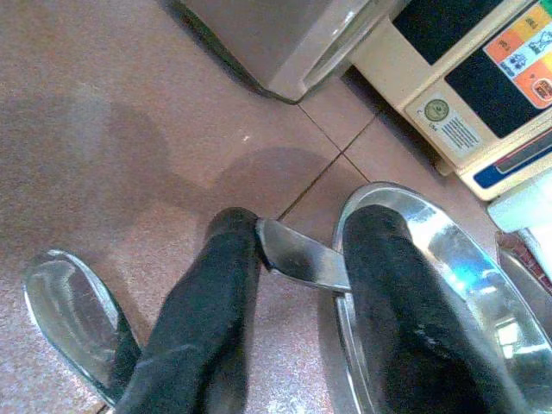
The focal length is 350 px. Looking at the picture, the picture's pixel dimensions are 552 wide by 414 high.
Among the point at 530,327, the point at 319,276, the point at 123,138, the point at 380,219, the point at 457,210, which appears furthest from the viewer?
the point at 457,210

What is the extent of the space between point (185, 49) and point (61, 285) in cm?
15.1

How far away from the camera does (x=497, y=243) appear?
35.1 cm

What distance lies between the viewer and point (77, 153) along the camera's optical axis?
0.411ft

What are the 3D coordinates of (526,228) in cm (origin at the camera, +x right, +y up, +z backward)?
(29.4, -2.5, -40.4)

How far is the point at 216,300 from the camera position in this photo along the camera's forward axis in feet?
0.204

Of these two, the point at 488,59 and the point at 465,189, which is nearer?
the point at 488,59

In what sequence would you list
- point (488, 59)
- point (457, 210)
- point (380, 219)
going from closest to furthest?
point (380, 219), point (488, 59), point (457, 210)

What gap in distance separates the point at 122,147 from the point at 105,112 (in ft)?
0.058

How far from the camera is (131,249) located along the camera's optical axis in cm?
11.9

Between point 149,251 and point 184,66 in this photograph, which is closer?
point 149,251

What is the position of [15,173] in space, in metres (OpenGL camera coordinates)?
(-0.084, 0.011, -0.109)

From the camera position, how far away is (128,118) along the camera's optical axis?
5.81 inches

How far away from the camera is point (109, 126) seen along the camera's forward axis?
14.0cm

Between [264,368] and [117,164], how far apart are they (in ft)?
0.312

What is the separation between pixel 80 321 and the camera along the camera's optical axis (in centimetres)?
9.8

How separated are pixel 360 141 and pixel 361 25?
0.331ft

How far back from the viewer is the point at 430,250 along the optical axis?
229 millimetres

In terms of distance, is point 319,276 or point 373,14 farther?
point 373,14

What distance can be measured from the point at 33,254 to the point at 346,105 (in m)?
0.252

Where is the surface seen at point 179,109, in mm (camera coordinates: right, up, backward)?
(-49, 48, -170)

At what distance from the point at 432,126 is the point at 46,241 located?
0.296 meters

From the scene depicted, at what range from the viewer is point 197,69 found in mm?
195
